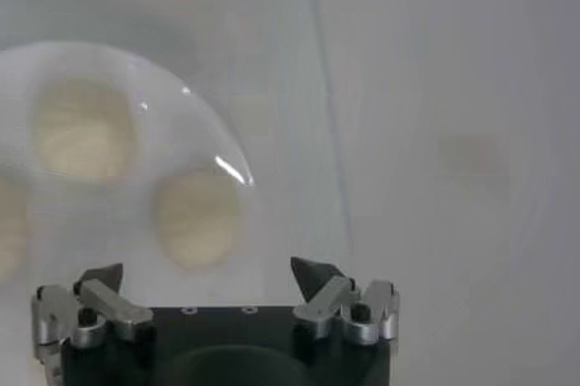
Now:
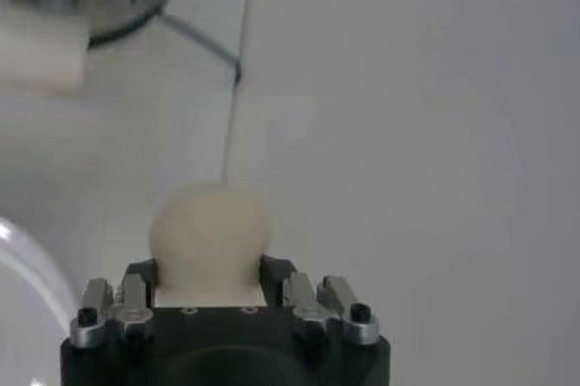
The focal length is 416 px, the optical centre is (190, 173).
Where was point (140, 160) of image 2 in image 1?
[242, 6]
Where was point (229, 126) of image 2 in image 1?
out of view
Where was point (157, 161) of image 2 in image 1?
[258, 6]
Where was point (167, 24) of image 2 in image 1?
out of view
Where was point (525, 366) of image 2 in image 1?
out of view
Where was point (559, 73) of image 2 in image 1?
out of view
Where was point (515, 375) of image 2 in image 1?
out of view
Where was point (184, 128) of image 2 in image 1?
out of view
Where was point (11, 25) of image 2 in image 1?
out of view
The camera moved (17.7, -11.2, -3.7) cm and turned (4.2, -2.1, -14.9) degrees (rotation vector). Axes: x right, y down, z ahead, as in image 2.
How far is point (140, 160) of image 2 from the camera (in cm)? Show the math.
In image 1: (242, 6)
Lens distortion: small
With the camera's turn undone = (242, 6) rotated by (-4.2, 2.1, 14.9) degrees = (293, 59)
Parallax in x = 293 - 140 = 153 px
Pixels from centre = 293 - 190 = 103 px
Depth = (focal length × move right - pixels from centre × move ahead) / parallax = (416 × 17.7 - 103 × (-3.7)) / 153 = (7363.2 - (-381.1)) / 153 = 7744.3 / 153 = 50.6 cm
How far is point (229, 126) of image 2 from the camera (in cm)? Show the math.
In image 1: out of view, so can't triangulate
Depth ≈ 57.5 cm
